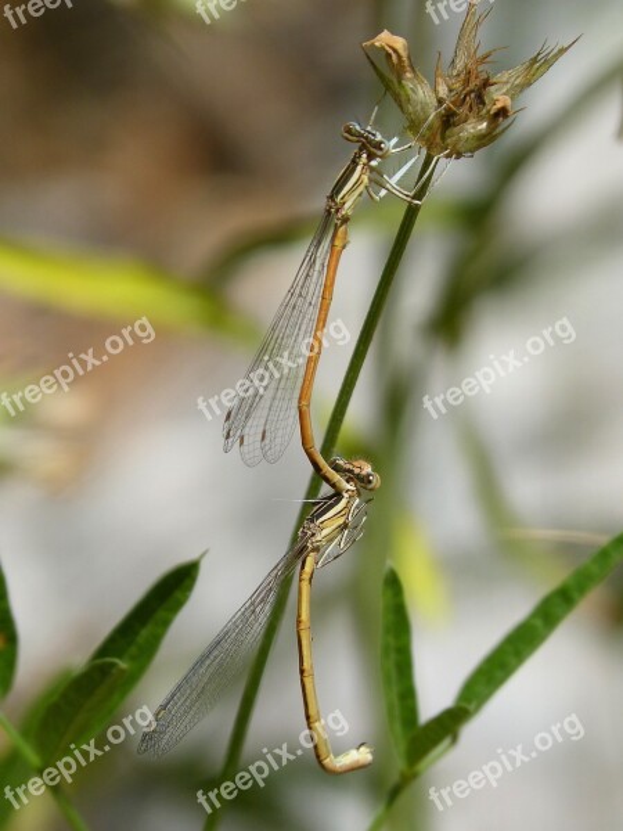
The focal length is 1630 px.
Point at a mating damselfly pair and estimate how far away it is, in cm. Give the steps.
Position in the image: (272, 438)
Opposite edges: (161, 754), (360, 128)
Size in the image = √((360 − 161)² + (754 − 128)²) = 657 px
Physical size ≈ 5.8 cm
Distance from the camera = focal length × physical size ÷ size in the image = 1630 × 5.8 ÷ 657 = 14.4 cm
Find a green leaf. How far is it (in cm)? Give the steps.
Position in the image: (398, 666)
Opposite edges: (391, 568), (404, 767)
Size in the image = √((404 − 391)² + (767 − 568)²) = 199 px
Physical size ≈ 1.7 cm
Distance from the camera = focal length × physical size ÷ size in the image = 1630 × 1.7 ÷ 199 = 13.9 cm
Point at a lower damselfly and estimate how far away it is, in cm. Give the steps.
Position in the image: (255, 617)
Opposite edges: (161, 755), (371, 470)
Size in the image = √((371 − 161)² + (755 − 470)²) = 354 px
Physical size ≈ 3.1 cm
Distance from the camera = focal length × physical size ÷ size in the image = 1630 × 3.1 ÷ 354 = 14.3 cm
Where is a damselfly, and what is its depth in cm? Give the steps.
Position in the image: (306, 319)
Opposite edges: (254, 463), (375, 130)
Size in the image = √((375 − 254)² + (463 − 130)²) = 354 px
Physical size ≈ 3.2 cm
Distance from the camera = focal length × physical size ÷ size in the image = 1630 × 3.2 ÷ 354 = 14.7 cm
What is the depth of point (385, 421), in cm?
21.9
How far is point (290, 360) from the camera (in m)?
0.153
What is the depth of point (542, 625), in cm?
13.4
